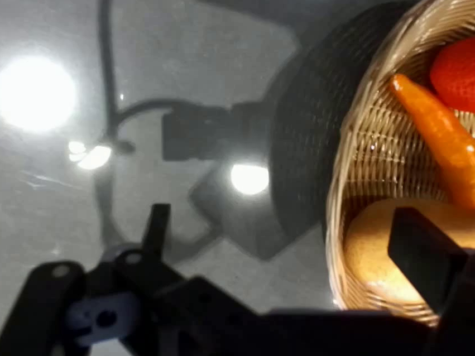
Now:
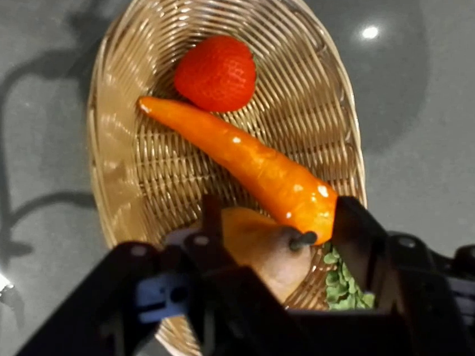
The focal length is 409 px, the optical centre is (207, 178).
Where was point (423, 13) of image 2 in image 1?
out of view
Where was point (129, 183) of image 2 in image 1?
[351, 151]
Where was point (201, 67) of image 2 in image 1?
[470, 67]
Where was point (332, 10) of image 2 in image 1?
out of view
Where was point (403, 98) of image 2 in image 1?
out of view
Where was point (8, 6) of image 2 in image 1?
out of view
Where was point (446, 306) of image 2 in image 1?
on the gripper
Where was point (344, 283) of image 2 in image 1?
out of view
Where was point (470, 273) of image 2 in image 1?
on the gripper
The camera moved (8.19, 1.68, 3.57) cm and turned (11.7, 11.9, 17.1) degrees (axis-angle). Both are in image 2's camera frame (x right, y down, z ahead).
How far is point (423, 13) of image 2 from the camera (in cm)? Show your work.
Match in image 1: out of view, so can't triangulate
Depth by eye ≈ 34.2 cm
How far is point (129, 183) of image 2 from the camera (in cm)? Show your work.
Match in image 1: (351, 151)
Lens distortion: small
With the camera's turn undone = (351, 151) rotated by (-11.7, -11.9, -17.1) degrees = (260, 206)
Disparity in x = 260 − 129 = 131 px
Pixels from centre = 260 − 207 = 53 px
Depth = (focal length × move right − pixels from centre × move ahead) ÷ disparity = (409 × 8.19 − 53 × 3.57) ÷ 131 = (3349.71 − 189.21) ÷ 131 = 3160.5 ÷ 131 = 24.1 cm
